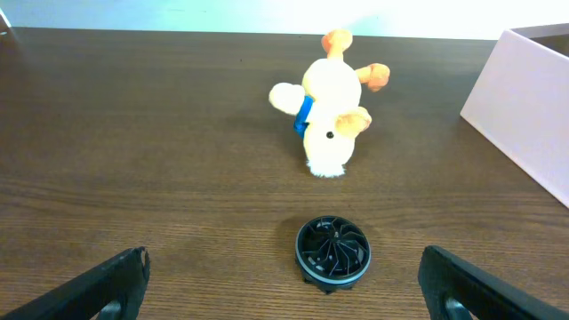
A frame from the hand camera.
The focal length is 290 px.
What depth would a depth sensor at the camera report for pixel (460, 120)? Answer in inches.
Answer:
13.7 inches
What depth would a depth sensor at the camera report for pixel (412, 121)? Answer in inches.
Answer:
13.6 inches
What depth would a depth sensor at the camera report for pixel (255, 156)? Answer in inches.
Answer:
11.8 inches
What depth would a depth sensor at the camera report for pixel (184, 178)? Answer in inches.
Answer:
10.9 inches
